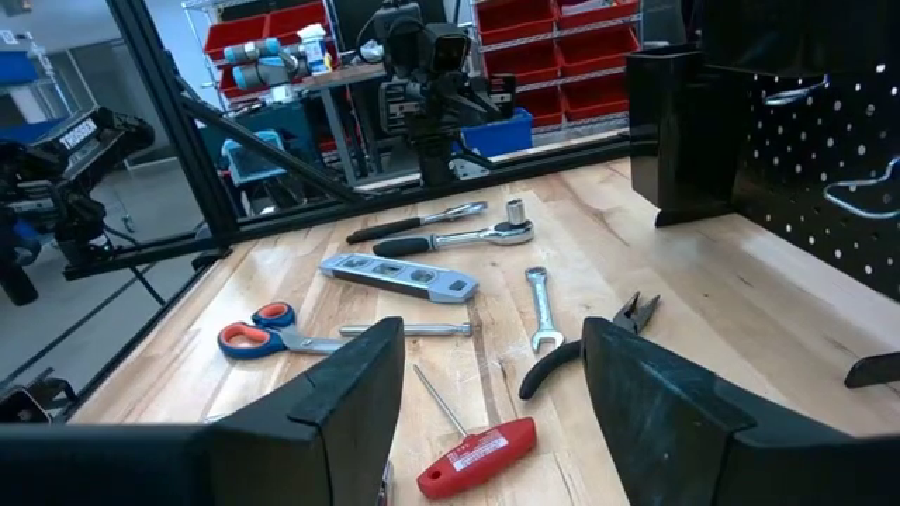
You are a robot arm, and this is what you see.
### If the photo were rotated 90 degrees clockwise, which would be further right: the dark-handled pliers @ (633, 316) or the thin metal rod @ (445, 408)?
The dark-handled pliers.

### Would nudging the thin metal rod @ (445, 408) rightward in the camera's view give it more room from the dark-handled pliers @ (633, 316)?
No.

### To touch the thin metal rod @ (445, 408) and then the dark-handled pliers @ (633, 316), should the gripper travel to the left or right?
Right.

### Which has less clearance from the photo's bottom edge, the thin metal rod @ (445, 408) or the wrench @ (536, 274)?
The thin metal rod.

